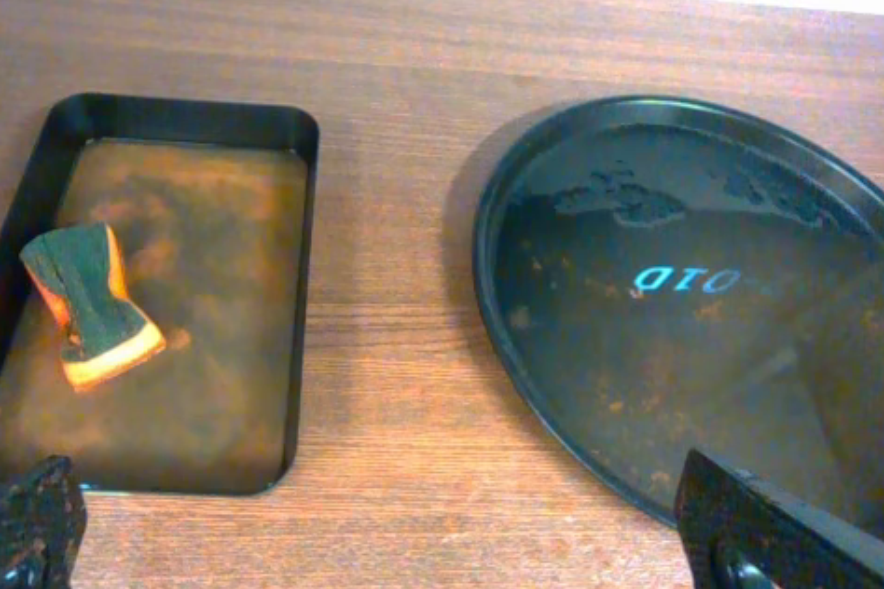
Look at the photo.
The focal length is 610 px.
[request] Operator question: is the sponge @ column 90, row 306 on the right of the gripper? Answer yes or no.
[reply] No.
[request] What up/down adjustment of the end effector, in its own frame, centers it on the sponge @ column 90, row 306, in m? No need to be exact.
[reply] Down by 0.10 m.
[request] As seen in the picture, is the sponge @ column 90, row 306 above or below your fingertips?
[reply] Above.
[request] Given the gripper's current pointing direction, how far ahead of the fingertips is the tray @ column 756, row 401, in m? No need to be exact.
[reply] 0.25 m.
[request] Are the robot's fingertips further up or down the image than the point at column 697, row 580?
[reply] Up.
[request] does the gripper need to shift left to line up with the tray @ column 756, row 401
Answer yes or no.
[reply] No.
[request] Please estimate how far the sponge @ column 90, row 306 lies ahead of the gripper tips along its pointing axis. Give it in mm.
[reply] 231 mm.
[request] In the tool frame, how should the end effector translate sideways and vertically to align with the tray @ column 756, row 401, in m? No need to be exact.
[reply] Right by 0.24 m; down by 0.18 m.
